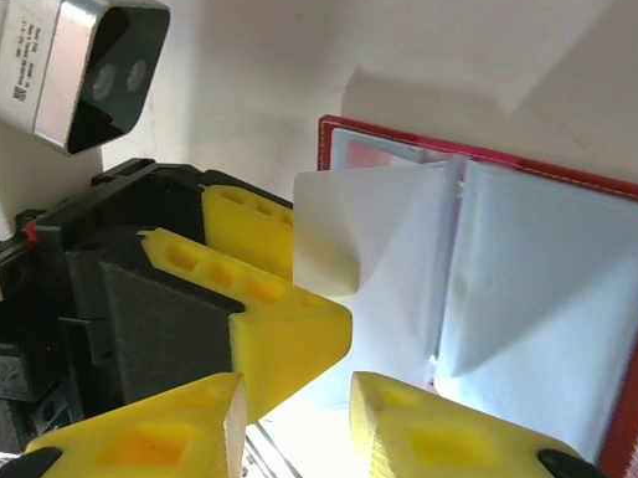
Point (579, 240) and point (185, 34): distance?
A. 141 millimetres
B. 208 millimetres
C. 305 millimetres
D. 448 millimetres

C

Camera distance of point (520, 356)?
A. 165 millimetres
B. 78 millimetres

A

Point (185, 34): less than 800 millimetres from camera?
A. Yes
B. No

A

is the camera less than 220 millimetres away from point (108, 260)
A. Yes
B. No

A

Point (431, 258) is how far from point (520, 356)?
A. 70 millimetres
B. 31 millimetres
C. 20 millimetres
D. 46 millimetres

D

